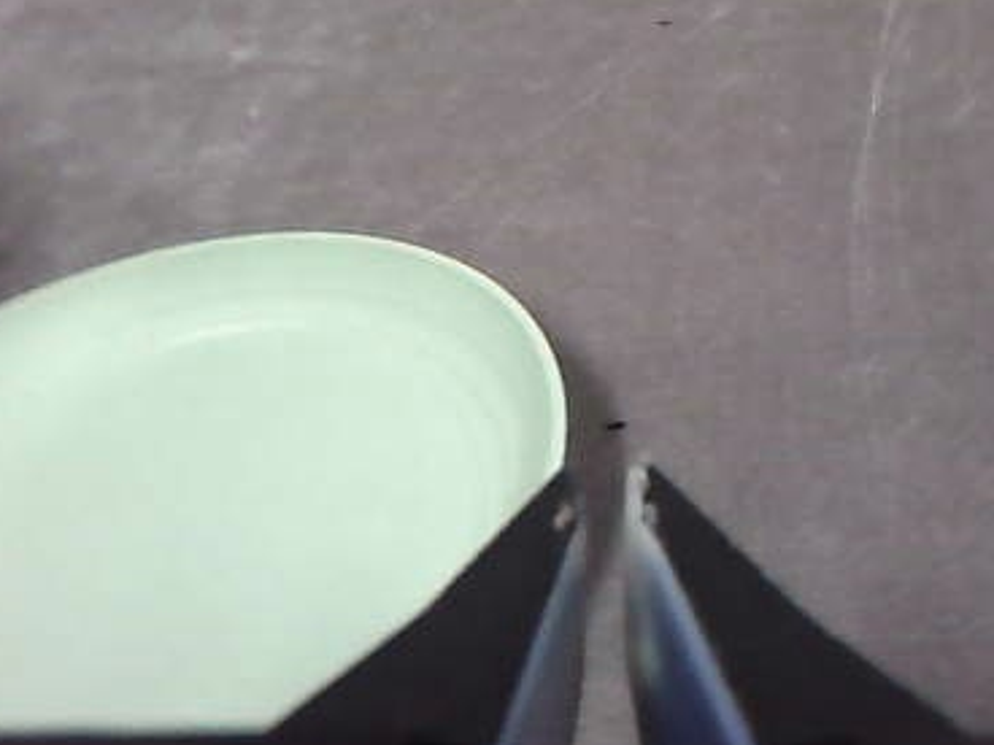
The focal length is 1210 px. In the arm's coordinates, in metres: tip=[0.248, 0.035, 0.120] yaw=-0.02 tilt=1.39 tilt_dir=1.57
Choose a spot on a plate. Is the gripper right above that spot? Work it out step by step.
Plate: at (158, 495)
Spot straight below the gripper: below the image
Offset right in the image ≈ -0.126 m
Offset up in the image ≈ 0.131 m
Image right, in the arm's axes = (cos(yaw), sin(yaw)) = (cos(-0.02), sin(-0.02)) = (1.000, -0.020)
Image up, in the arm's axes = (-sin(yaw), cos(yaw)) = (0.020, 1.000)
Move = offset right · image right + offset up · image up = -0.126 · (1.000, -0.020) + 0.131 · (0.020, 1.000) = (-0.123, 0.134) m
Target = tip + move = (0.248, 0.035) + (-0.123, 0.134) = (0.125, 0.169) m
Length of the move = √((-0.123)² + 0.134²) = 0.182 m
Lined up (within 0.02 m)? 0.182 ≥ 0.02, so no
